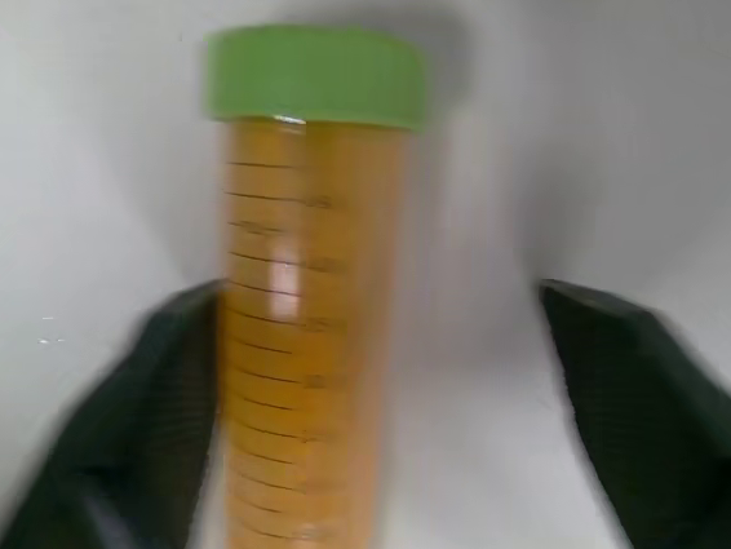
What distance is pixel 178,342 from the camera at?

2.8 inches.

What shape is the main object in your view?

A long cylinder

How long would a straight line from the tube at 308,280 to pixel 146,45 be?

2.1 inches.

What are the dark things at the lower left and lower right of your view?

They look like the two fingers of your gripper.

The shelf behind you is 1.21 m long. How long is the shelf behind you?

1.21 m

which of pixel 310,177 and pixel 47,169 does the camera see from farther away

Pixel 47,169.

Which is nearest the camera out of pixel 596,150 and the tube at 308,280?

The tube at 308,280.

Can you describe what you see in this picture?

An amber-coloured tube with black graduation marks and a green cap lies on a pale surface, with two dark gripper fingers at the sides.

